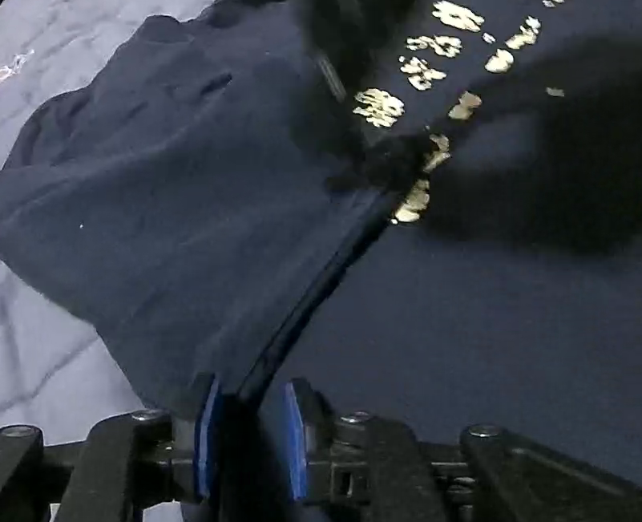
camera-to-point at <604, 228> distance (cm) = 16.0
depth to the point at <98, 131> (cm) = 29.0
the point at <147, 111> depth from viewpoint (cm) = 28.3
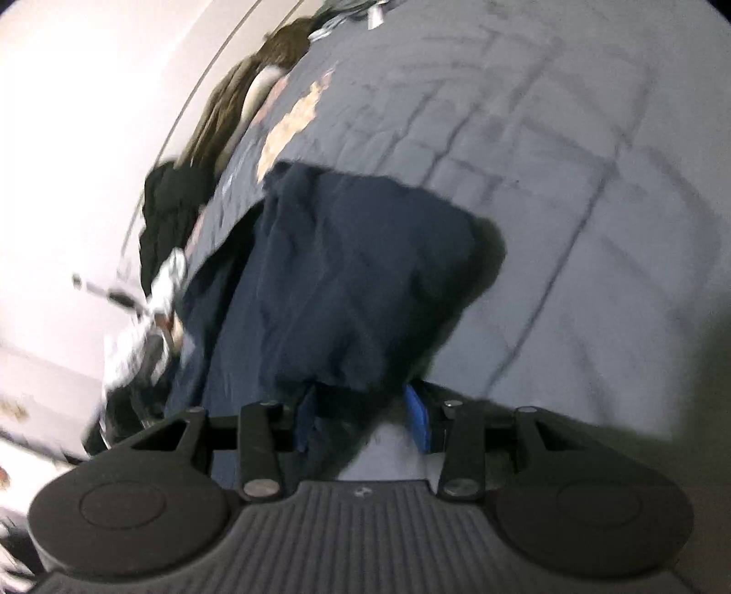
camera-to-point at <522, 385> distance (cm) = 10.7
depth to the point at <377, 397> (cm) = 14.2
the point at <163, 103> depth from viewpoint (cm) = 111.5
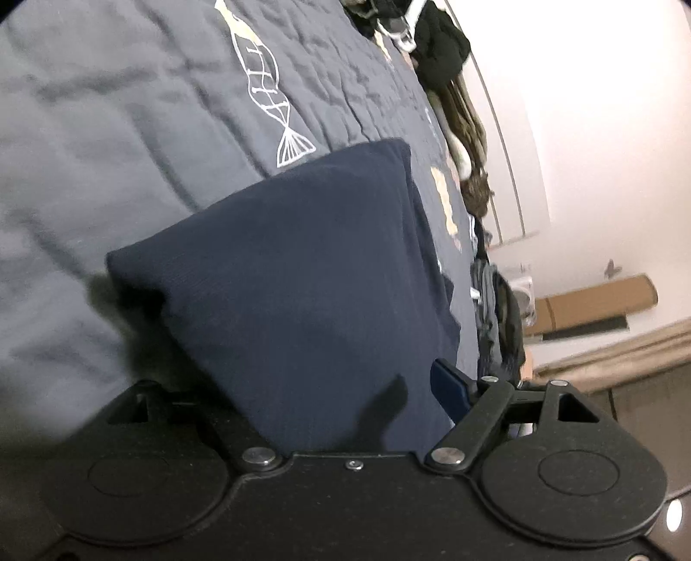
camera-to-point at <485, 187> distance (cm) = 131.8
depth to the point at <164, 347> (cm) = 8.7
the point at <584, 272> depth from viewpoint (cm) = 186.2
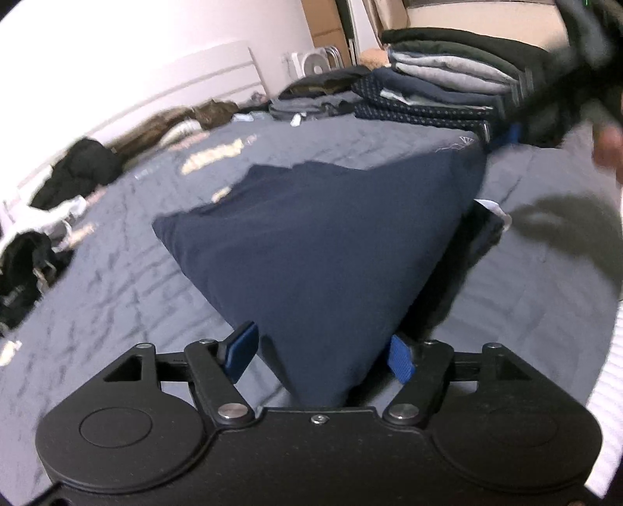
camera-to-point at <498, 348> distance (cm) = 8.6
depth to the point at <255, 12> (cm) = 143.3
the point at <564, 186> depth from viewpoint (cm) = 25.4
